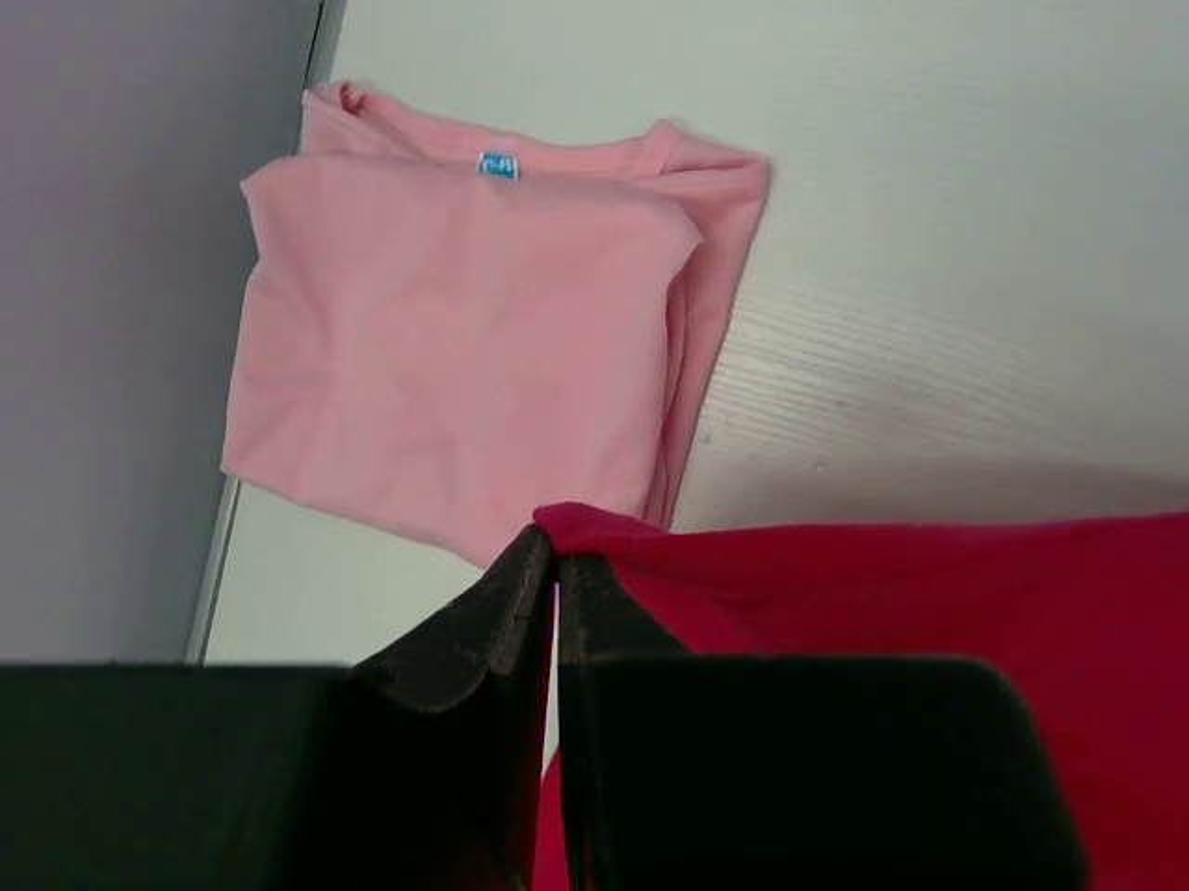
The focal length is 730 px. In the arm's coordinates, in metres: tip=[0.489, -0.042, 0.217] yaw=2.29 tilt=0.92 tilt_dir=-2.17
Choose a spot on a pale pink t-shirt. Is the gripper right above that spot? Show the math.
Pale pink t-shirt: pixel (476, 348)
Going straight down, the gripper lands at: (711, 491)
Error right in the picture ≈ -0.112 m
Error up in the picture ≈ 0.069 m
Picture right, in the arm's axes = (cos(yaw), sin(yaw)) = (cos(2.29), sin(2.29)) = (-0.659, 0.752)
Picture up, in the arm's axes = (-sin(yaw), cos(yaw)) = (-0.752, -0.659)
Move = error right × picture right + error up × picture up = -0.112 × (-0.659, 0.752) + 0.069 × (-0.752, -0.659) = (0.022, -0.130) m
Target = tip + move = (0.489, -0.042) + (0.022, -0.130) = (0.511, -0.172) m
Length of the move = √(0.022² + (-0.130)²) = 0.132 m
Lined up (within 0.02 m)? 0.132 ≥ 0.02, so no
